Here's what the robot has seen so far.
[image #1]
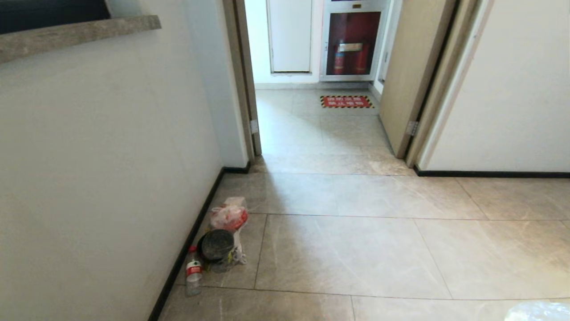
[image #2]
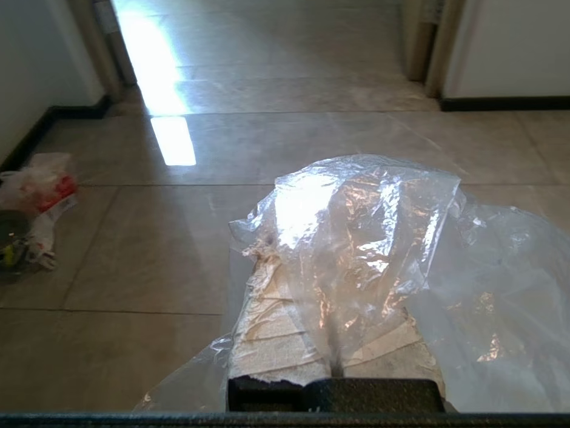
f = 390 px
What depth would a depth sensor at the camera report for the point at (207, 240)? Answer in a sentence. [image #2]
In camera coordinates, the point at (207, 240) has a depth of 981 millimetres.
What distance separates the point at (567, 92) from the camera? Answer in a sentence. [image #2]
The distance from the camera to the point at (567, 92) is 1264 millimetres.
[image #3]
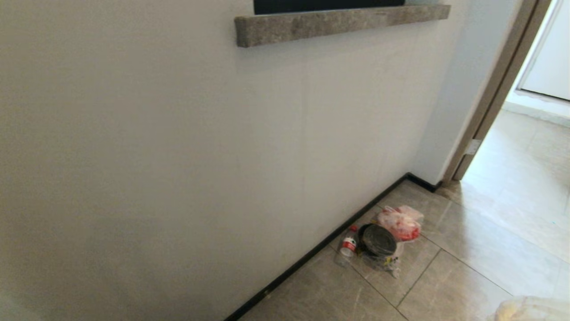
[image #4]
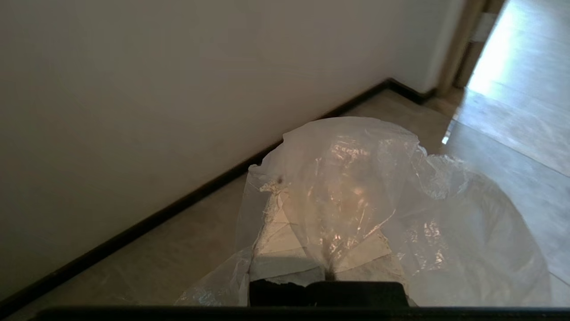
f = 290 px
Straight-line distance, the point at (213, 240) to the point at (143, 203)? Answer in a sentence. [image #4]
Going straight from the point at (213, 240) to the point at (143, 203) covers 221 millimetres.
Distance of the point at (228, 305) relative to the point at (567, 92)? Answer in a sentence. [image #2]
The estimated distance from the point at (228, 305) to the point at (567, 92) is 1263 millimetres.
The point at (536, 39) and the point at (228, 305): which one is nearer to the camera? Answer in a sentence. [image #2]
Comparing how far the point at (536, 39) and the point at (228, 305) are from the camera, the nearer is the point at (228, 305).
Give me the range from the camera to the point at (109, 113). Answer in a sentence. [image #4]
From where the picture was taken, the point at (109, 113) is about 532 millimetres away.
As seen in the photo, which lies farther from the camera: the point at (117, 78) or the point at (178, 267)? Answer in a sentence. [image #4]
In terms of distance to the camera, between the point at (117, 78) and the point at (178, 267) the larger belongs to the point at (178, 267).
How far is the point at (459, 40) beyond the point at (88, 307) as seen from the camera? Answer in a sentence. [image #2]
The point at (459, 40) sits deeper in the scene than the point at (88, 307), by 321 millimetres.
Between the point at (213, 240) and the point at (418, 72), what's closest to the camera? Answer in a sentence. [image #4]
Out of the point at (213, 240) and the point at (418, 72), closest to the camera is the point at (213, 240).
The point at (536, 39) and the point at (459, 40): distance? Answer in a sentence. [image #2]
Between the point at (536, 39) and the point at (459, 40), the distance is 214 millimetres.
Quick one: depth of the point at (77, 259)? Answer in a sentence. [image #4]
The distance between the lens and the point at (77, 259) is 788 millimetres.
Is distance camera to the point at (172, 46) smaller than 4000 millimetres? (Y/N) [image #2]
Y
